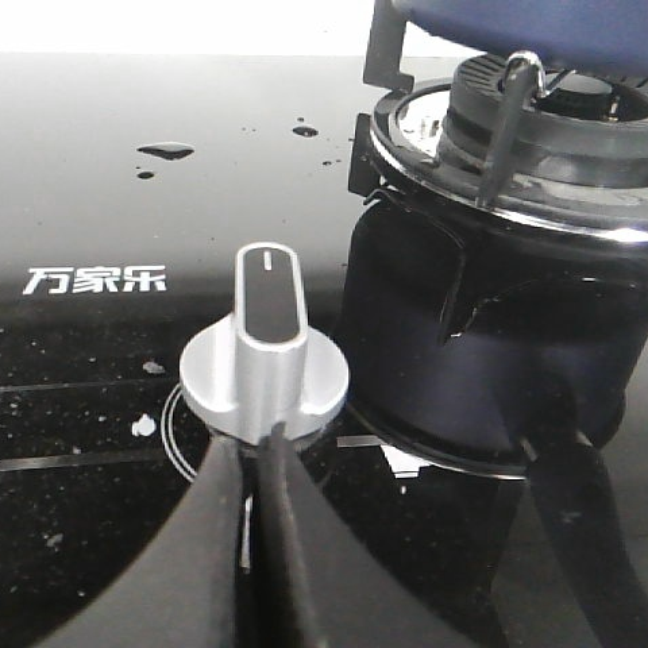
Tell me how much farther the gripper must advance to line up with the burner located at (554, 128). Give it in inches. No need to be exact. Still 7 inches.
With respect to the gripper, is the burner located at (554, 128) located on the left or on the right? I'm going with right.
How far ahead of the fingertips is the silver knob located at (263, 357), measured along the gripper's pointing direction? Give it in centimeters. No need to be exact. Something like 3 centimeters.
